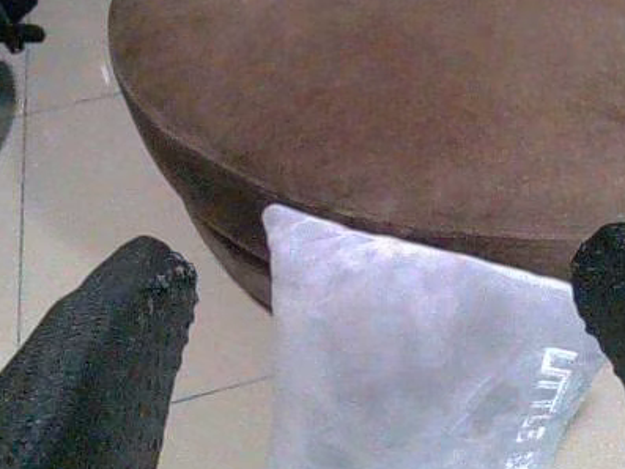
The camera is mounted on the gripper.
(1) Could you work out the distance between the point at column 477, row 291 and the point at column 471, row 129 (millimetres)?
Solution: 121
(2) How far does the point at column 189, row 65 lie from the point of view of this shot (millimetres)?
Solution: 557
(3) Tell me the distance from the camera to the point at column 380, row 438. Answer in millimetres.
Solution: 480
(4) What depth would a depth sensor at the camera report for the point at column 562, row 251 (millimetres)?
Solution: 475
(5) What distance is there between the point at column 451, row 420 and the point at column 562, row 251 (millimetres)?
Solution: 153
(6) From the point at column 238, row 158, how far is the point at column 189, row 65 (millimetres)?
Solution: 104
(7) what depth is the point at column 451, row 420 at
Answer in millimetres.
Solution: 461
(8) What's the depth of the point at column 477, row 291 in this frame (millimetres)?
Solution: 453
